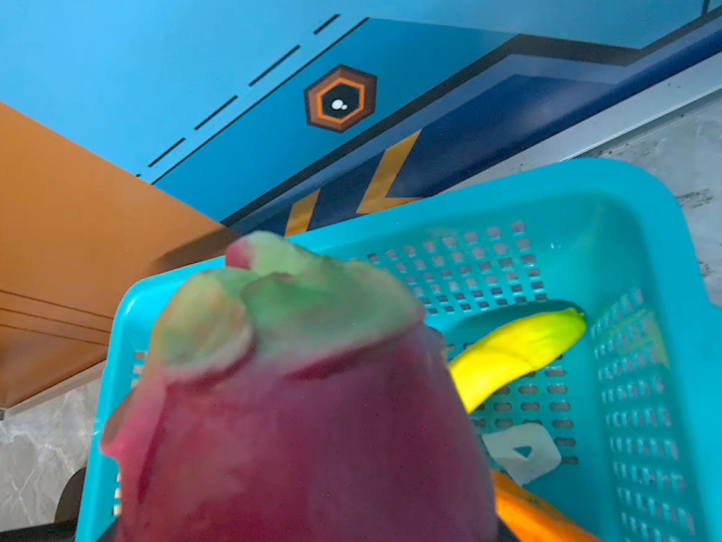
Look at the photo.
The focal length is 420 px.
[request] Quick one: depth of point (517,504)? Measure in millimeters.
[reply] 194 millimeters
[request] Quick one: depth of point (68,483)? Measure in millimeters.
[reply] 428 millimeters
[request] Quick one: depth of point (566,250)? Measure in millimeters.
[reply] 214 millimeters
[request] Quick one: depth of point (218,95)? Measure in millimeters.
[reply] 230 millimeters
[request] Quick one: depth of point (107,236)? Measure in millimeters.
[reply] 310 millimeters
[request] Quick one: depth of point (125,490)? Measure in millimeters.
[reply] 59 millimeters
